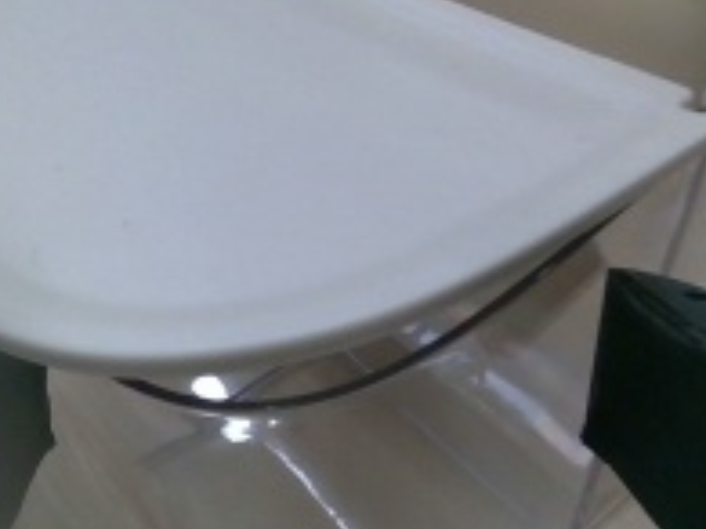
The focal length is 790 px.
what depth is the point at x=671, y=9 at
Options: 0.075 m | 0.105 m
0.105 m
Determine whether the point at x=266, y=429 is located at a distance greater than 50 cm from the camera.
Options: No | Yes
No
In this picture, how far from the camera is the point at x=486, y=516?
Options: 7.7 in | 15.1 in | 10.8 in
7.7 in
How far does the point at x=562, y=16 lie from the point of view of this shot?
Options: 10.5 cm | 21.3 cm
10.5 cm
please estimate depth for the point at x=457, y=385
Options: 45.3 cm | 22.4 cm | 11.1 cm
22.4 cm
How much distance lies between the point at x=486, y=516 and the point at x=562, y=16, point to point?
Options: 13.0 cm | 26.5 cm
13.0 cm
